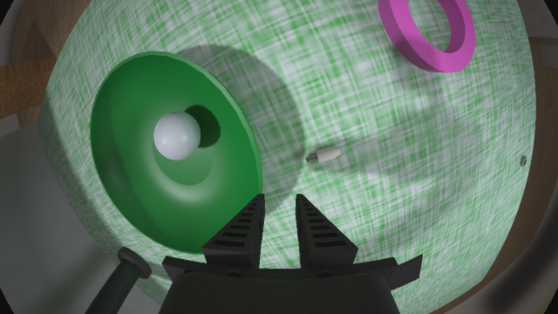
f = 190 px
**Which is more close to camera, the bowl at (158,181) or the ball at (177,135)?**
The ball

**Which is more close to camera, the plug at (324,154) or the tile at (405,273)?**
The plug

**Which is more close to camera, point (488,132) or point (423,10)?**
Point (423,10)

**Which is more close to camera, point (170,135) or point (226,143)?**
Point (170,135)

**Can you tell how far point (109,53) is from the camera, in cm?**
14.9 cm

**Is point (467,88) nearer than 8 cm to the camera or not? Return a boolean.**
False

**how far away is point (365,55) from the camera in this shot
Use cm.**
14.1 cm

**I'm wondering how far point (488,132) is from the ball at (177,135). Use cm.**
36.6 cm

